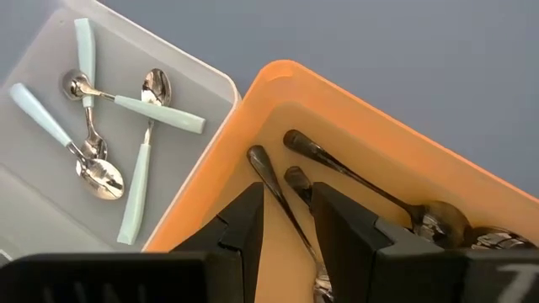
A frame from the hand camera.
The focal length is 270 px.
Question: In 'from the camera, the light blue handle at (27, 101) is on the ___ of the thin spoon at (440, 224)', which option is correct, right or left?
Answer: left

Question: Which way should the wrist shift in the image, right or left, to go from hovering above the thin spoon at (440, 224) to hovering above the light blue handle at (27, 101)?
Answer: left

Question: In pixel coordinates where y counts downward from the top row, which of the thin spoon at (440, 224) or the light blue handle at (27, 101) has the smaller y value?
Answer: the light blue handle

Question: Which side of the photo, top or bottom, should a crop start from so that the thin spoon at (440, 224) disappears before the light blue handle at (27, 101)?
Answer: bottom

